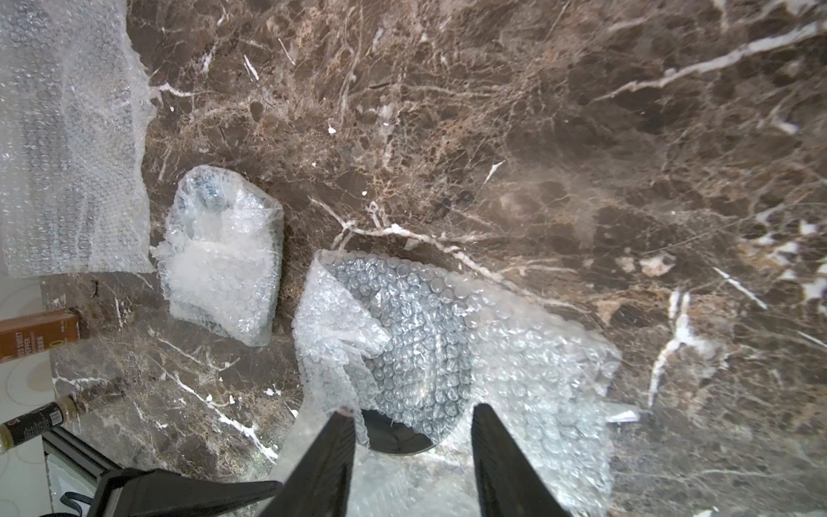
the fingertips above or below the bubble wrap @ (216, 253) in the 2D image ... below
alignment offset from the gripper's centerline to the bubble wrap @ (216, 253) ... left by 17.5cm / down by 2.5cm
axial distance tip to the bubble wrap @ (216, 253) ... 16.6cm
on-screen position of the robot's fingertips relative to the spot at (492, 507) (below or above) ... above
